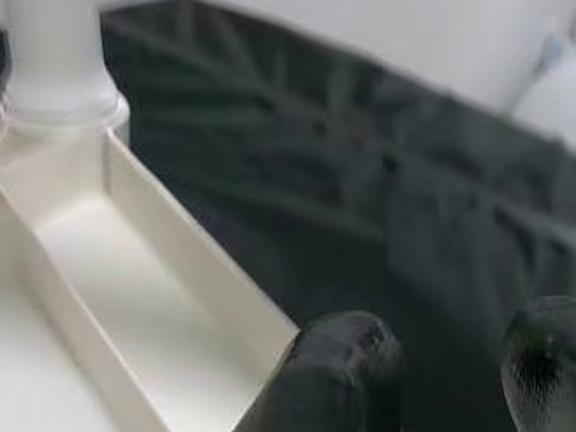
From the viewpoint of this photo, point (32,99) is 36.5 cm away.
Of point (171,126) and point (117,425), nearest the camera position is point (117,425).
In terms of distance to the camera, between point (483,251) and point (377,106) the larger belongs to point (377,106).
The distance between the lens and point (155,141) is 43.1 cm.
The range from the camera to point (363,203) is 39.0 cm.
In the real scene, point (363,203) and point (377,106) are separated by 13.3 cm, point to point.
